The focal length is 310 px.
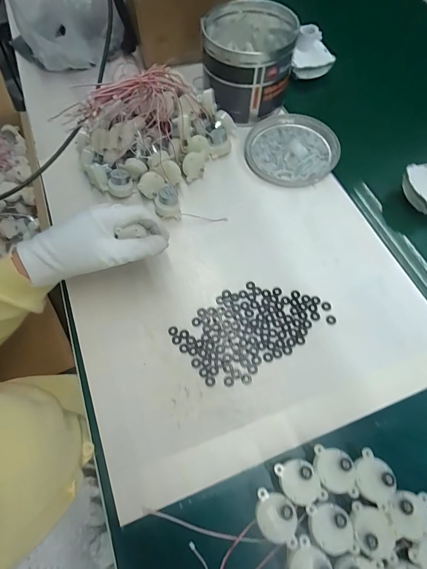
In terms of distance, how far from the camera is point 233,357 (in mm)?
326

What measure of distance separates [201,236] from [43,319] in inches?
10.11

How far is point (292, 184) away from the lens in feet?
1.40

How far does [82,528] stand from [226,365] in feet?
0.61

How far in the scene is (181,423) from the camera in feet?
0.97

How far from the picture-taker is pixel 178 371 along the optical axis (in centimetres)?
31.9

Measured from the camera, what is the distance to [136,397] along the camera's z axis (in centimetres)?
30.3

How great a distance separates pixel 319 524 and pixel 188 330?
20.3 cm

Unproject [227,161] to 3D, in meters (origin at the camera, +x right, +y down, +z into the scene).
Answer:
(0.019, -0.177, 0.445)

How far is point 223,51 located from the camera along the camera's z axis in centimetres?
40.3

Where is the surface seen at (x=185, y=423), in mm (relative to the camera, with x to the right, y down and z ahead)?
(-28, 137, 296)

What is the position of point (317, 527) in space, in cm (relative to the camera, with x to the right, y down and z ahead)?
(8.3, 19.5, 24.6)

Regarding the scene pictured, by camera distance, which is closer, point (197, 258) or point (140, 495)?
point (140, 495)

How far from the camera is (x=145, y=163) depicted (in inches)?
16.22

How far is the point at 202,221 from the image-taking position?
0.40m

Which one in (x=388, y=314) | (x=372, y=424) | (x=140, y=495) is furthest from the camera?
(x=388, y=314)

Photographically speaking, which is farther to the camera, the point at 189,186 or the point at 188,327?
the point at 189,186

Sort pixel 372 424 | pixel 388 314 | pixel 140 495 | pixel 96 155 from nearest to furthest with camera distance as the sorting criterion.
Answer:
pixel 140 495
pixel 372 424
pixel 388 314
pixel 96 155

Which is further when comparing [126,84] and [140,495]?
[126,84]

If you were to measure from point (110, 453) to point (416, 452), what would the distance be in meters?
0.28

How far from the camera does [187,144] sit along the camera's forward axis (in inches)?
16.69

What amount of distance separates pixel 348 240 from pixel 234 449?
0.28 meters

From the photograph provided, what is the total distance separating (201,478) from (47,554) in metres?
0.13
